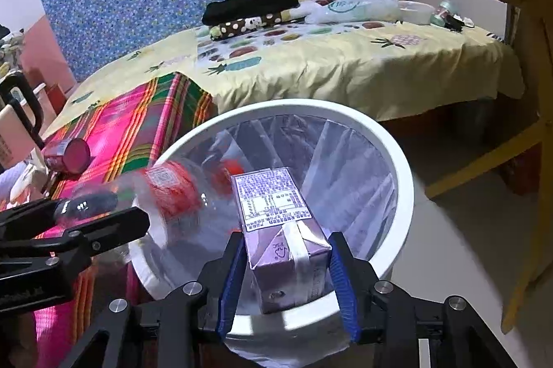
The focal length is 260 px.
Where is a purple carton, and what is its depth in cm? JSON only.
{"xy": [289, 250], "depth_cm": 10.6}
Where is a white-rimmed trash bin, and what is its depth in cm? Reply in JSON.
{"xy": [346, 142], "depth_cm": 25.4}
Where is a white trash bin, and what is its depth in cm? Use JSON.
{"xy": [305, 342], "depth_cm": 16.5}
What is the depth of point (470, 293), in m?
0.501
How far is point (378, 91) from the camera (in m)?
0.580
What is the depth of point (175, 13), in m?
1.103
